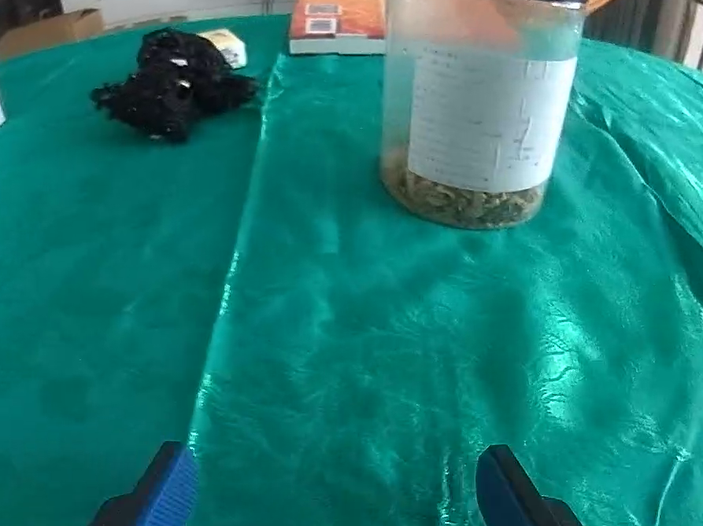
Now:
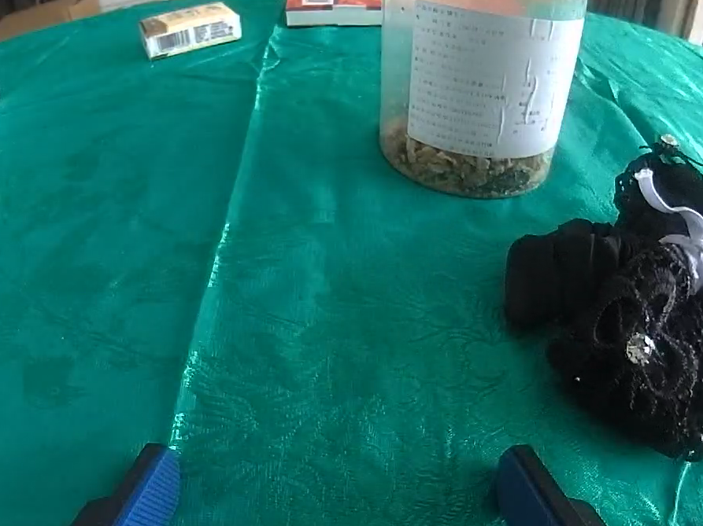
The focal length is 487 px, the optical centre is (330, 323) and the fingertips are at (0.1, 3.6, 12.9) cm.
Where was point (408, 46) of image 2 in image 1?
[409, 84]
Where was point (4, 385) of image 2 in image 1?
[21, 402]
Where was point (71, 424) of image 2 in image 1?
[88, 440]
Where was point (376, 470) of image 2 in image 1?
[379, 485]
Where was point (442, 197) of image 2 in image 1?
[440, 229]
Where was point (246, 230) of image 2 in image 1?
[255, 259]
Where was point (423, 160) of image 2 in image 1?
[422, 193]
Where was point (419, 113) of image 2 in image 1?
[419, 149]
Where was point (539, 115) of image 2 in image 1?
[533, 151]
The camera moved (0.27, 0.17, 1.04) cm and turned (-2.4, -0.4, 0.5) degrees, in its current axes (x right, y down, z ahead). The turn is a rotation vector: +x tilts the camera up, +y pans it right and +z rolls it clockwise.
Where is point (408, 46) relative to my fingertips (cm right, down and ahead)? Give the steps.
Match in image 1: (409, 84)
Lens distortion: too large to triangulate
Depth by eye ≈ 15.1 cm
Right of the camera ≈ 2.8 cm
Down from the camera ≈ -9.8 cm
From the fingertips = (right, down, depth) - fingertips = (2.8, -9.8, 15.1) - (0.1, 3.6, 12.9) = (2.7, -13.4, 2.2) cm
Between the fingers? no
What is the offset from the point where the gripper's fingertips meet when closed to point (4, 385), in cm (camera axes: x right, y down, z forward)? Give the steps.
Match in image 1: (21, 402)
Lens distortion: too large to triangulate
Depth by eye ≈ 13.5 cm
Right of the camera ≈ -10.9 cm
Down from the camera ≈ 2.1 cm
From the fingertips = (right, down, depth) - fingertips = (-10.9, 2.1, 13.5) - (0.1, 3.6, 12.9) = (-11.0, -1.5, 0.6) cm
Between the fingers? no
